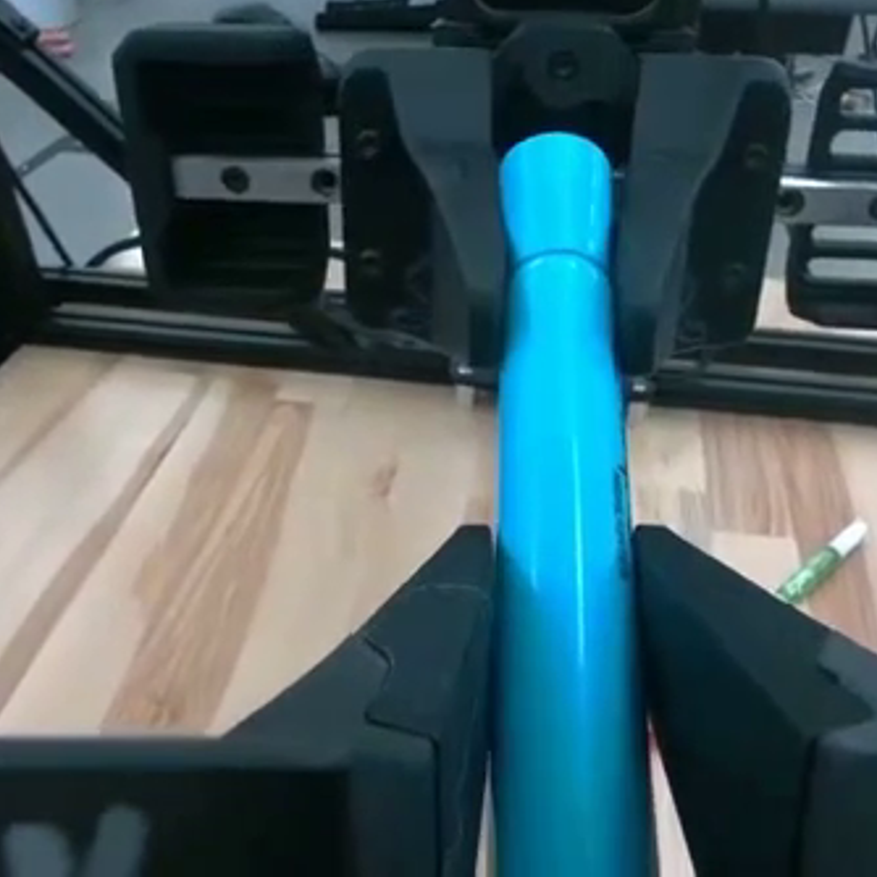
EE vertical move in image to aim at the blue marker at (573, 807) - down
